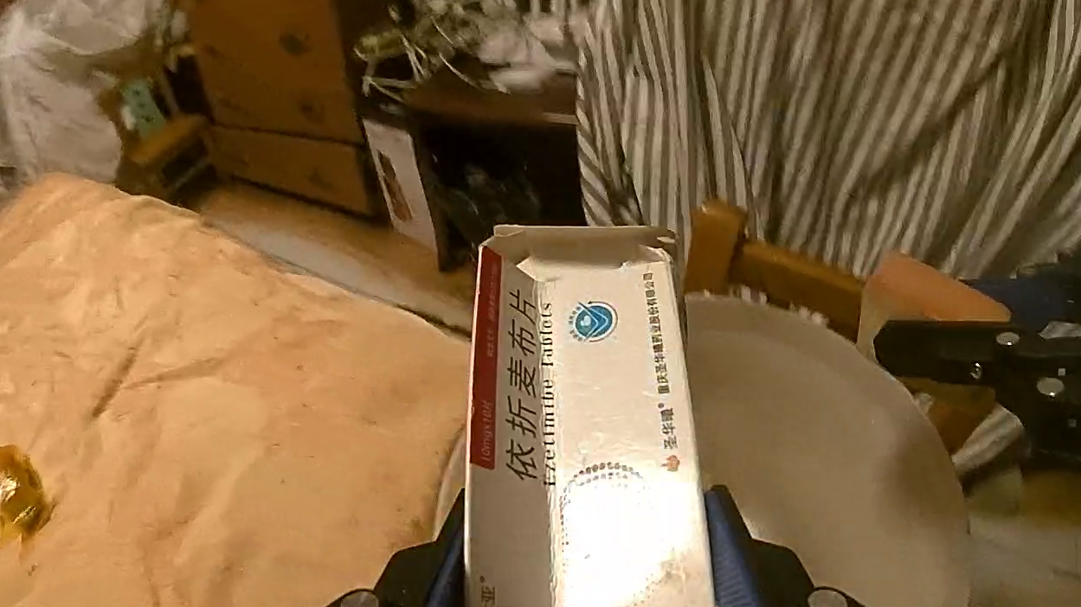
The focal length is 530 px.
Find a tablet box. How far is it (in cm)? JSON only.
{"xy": [591, 496], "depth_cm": 11.4}
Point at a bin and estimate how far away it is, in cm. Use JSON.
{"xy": [851, 478], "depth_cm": 28.1}
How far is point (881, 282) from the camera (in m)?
0.165
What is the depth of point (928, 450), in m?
0.236
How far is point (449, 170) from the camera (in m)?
0.932
